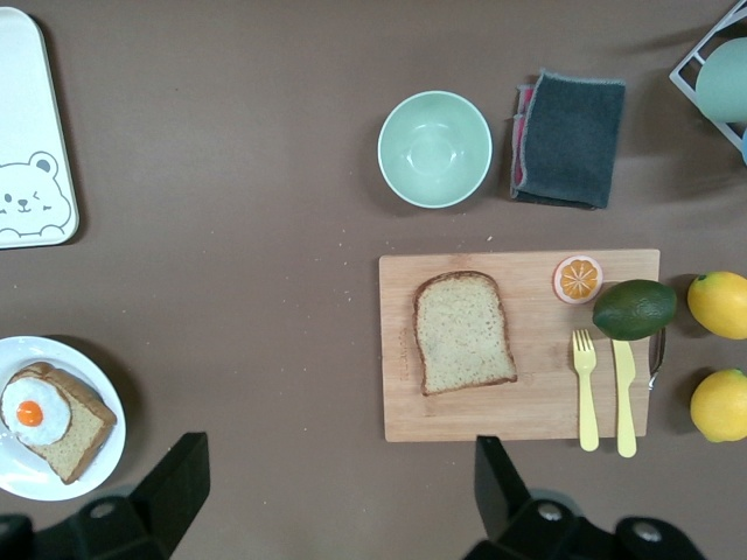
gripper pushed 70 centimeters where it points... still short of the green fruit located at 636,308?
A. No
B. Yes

A

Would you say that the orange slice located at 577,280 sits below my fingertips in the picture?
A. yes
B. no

B

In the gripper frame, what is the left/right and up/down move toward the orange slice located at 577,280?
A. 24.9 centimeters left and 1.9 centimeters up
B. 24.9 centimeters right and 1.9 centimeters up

B

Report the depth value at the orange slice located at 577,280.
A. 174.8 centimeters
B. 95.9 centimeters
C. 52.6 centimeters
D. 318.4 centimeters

C

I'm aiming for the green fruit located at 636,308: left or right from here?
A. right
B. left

A

